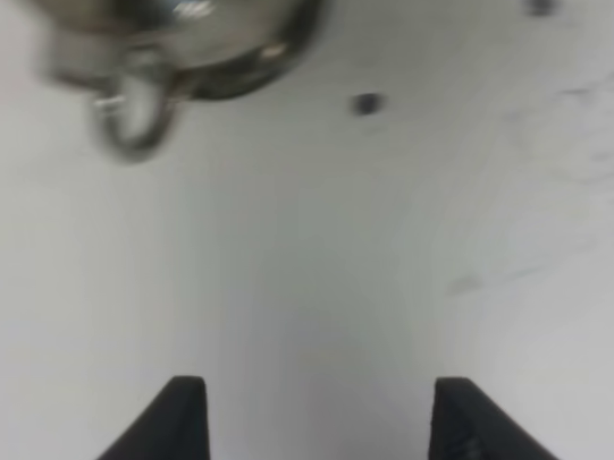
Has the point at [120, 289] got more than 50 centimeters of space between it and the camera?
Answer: nope
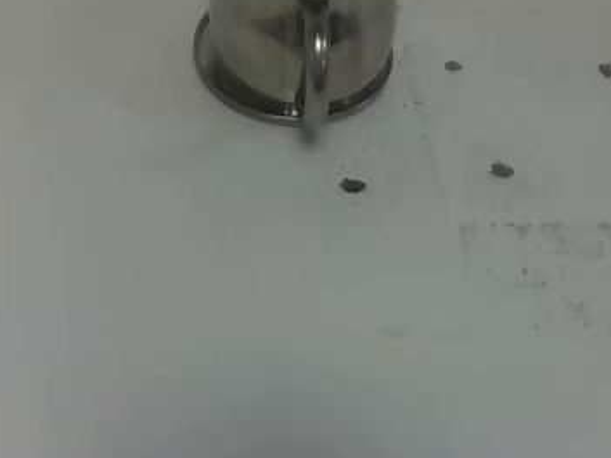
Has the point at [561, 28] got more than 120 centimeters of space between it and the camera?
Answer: nope
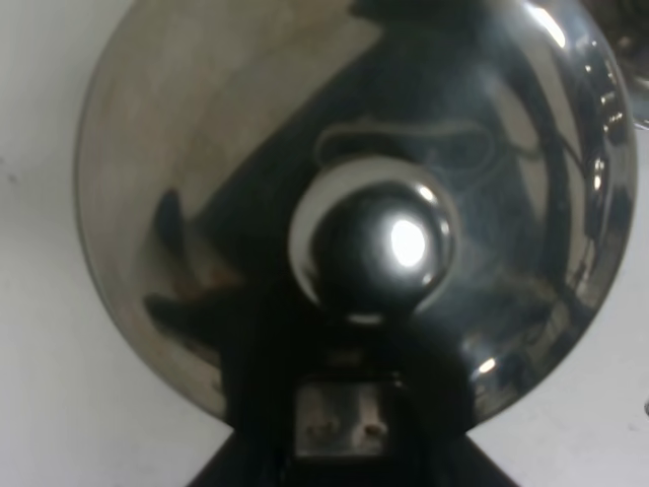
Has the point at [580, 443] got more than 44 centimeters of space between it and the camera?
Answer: nope
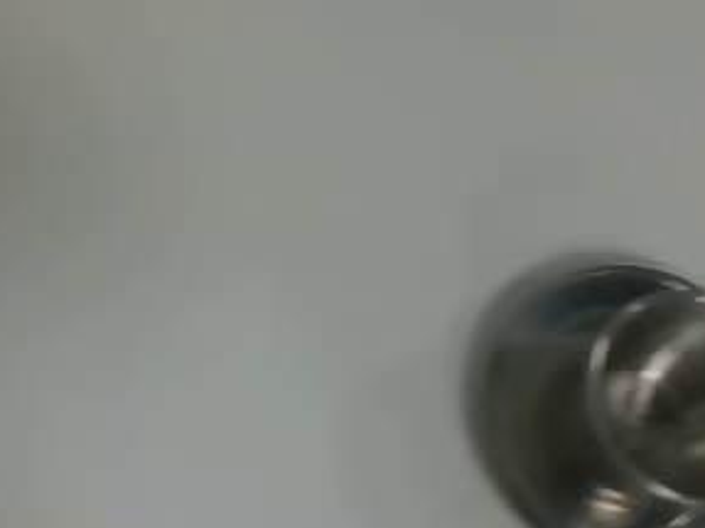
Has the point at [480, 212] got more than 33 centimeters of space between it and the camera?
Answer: yep
